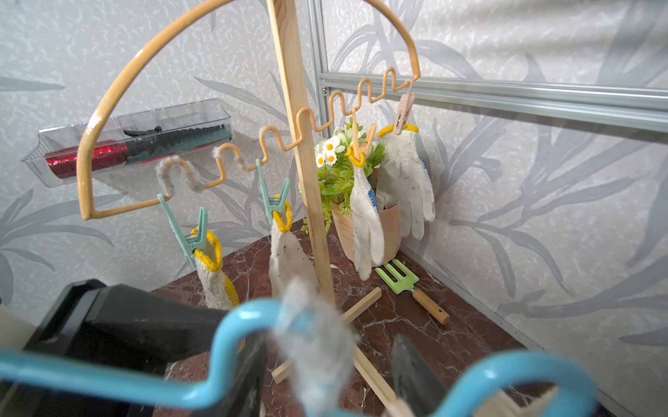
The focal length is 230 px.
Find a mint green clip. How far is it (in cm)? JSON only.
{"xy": [191, 242], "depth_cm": 22.8}
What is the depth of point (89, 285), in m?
0.14
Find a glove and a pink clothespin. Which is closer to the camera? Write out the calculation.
Glove: pixel (404, 183), depth ≈ 43.1 cm
Pink clothespin: pixel (407, 100), depth ≈ 35.8 cm
Compare the depths: 35.8 < 43.1
Closer: pink clothespin
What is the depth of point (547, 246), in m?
0.38
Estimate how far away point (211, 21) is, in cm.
53.6
